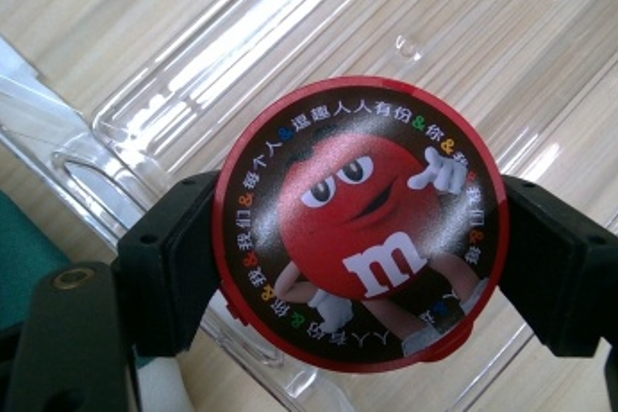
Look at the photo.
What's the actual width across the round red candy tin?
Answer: Just about 5.8 cm.
